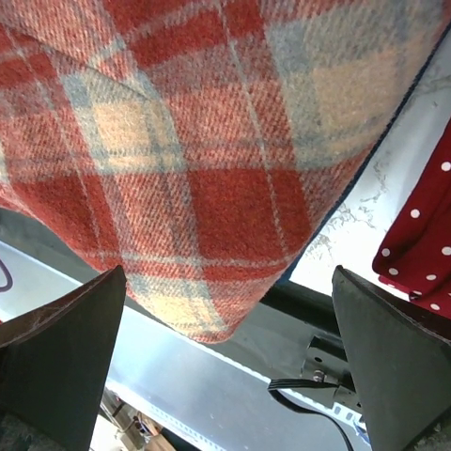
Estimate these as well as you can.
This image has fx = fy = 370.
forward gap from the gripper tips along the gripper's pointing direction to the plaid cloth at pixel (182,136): 0.03 metres.
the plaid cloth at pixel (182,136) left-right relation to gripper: Left.
